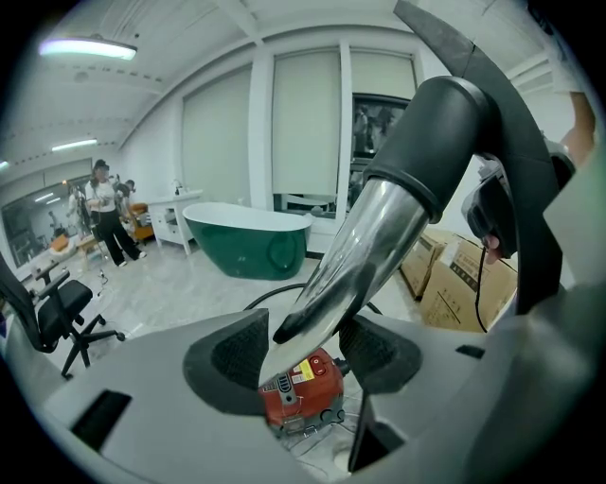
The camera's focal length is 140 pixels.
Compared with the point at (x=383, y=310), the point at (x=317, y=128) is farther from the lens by 0.3 meters.
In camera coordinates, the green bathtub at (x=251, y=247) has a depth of 1.1 meters.
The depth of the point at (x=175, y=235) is 1.5 meters.
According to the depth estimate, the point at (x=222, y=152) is 1.6 meters from the camera.
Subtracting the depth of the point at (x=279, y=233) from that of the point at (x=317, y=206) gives 1.1 meters.
